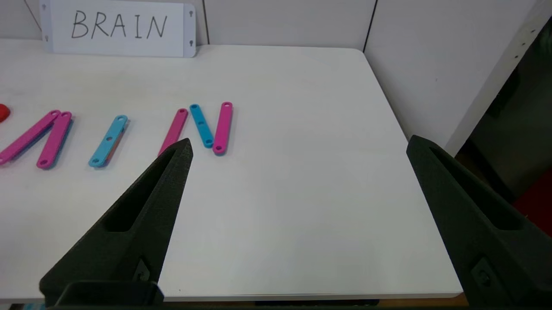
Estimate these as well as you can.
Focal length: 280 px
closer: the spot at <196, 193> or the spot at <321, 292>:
the spot at <321, 292>
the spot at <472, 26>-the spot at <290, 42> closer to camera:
the spot at <472, 26>
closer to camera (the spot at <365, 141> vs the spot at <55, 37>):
the spot at <365, 141>
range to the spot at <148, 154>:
43 centimetres
